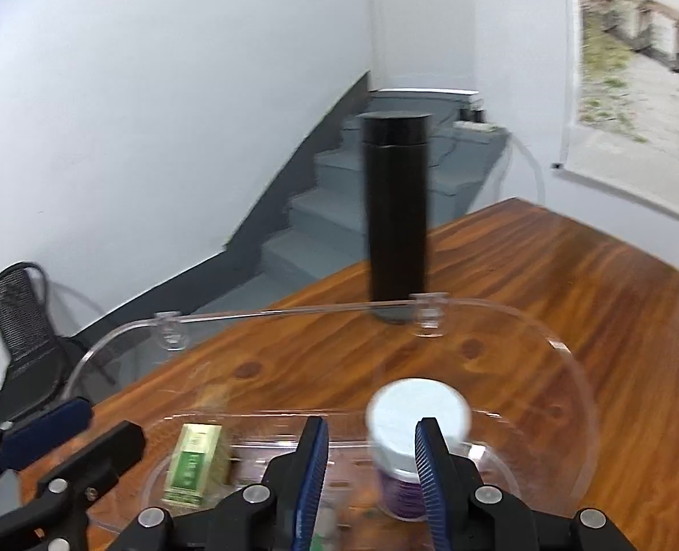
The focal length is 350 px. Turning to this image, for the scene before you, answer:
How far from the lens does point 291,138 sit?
181.2 centimetres

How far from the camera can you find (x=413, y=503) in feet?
0.54

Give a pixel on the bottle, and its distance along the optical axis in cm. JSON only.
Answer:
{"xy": [402, 405], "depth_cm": 15.9}

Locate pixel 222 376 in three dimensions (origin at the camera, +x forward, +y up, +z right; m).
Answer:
(0.327, -0.097, -0.117)

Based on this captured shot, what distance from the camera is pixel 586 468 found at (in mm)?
114

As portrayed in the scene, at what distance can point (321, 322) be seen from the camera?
38.3 centimetres

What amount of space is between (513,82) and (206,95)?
4.496ft

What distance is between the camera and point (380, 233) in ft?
1.07

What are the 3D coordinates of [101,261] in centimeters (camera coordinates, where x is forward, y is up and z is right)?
(133.4, 11.1, -107.0)

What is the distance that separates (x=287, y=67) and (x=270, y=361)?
5.763 ft

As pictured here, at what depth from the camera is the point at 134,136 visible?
49.66 inches

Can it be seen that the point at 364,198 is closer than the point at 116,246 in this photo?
Yes

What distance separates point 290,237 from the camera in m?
1.96

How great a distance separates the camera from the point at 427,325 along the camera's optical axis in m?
0.19

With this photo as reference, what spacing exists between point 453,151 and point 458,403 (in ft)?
5.05

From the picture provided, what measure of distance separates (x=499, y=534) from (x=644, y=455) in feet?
0.92

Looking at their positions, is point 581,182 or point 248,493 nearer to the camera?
point 248,493

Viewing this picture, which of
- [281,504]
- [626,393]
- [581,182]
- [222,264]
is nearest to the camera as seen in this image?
[281,504]
